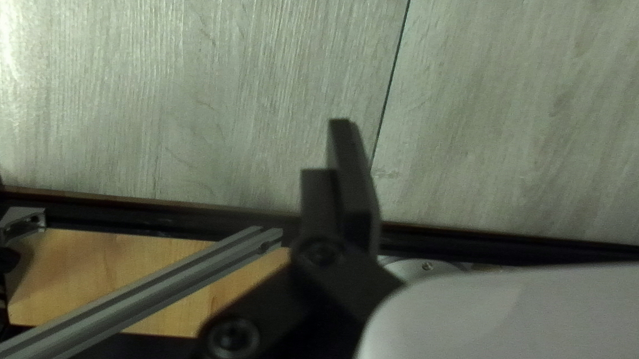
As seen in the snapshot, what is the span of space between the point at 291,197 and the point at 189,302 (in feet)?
0.499

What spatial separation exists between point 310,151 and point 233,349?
0.383 meters

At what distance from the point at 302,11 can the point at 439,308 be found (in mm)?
363

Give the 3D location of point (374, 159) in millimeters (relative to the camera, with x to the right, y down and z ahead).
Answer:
(45, -17, 485)

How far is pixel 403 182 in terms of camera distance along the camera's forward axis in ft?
1.638

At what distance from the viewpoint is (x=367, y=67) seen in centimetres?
44.2

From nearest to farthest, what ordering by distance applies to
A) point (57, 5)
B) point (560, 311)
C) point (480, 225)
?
point (560, 311) → point (57, 5) → point (480, 225)

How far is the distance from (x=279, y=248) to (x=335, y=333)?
0.417m

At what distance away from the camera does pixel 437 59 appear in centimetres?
44.3

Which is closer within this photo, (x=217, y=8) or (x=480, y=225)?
(x=217, y=8)

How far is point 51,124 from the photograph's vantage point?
17.55 inches

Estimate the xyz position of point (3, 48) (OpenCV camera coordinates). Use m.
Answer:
(-0.234, -0.097, 0.411)

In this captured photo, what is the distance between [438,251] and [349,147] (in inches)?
16.93

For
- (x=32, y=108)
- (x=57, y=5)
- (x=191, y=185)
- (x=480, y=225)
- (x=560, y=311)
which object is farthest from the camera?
(x=480, y=225)

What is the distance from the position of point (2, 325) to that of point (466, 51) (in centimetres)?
49.1

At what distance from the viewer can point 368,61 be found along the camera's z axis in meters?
0.439

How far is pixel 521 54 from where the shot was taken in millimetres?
446

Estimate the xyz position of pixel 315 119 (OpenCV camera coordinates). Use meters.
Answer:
(-0.003, -0.049, 0.461)

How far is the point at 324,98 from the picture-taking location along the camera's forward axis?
1.485 feet

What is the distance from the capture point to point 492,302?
8.2cm

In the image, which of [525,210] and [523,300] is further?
[525,210]

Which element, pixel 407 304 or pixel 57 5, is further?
pixel 57 5

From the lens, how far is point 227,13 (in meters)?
0.411
